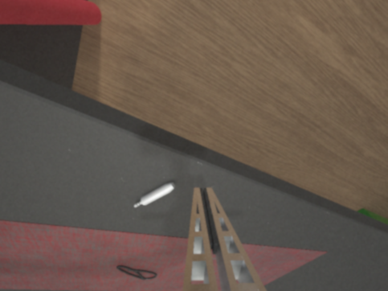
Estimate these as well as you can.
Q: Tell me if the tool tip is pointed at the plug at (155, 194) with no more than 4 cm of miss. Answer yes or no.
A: no
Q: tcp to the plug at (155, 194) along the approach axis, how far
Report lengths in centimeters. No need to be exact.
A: about 3 cm
